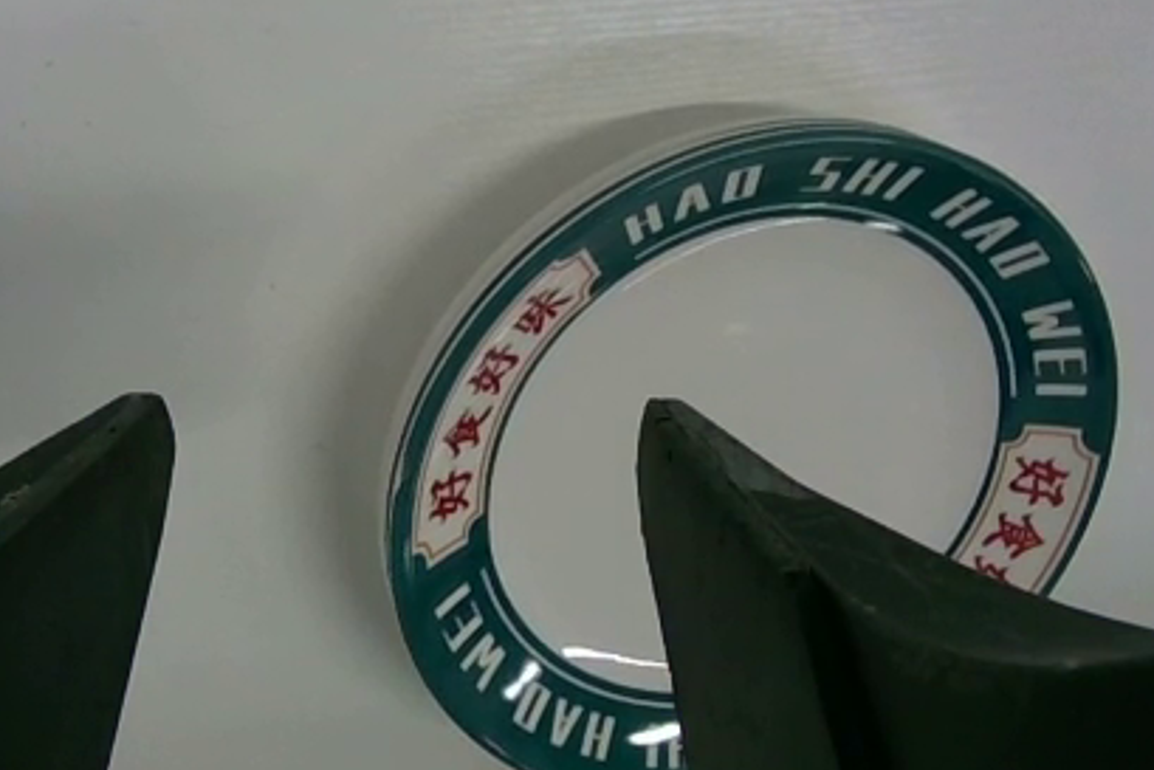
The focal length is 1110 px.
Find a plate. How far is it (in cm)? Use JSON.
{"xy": [845, 289], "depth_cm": 28.2}
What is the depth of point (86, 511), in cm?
11.6
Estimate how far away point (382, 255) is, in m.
0.263
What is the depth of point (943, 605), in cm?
7.8
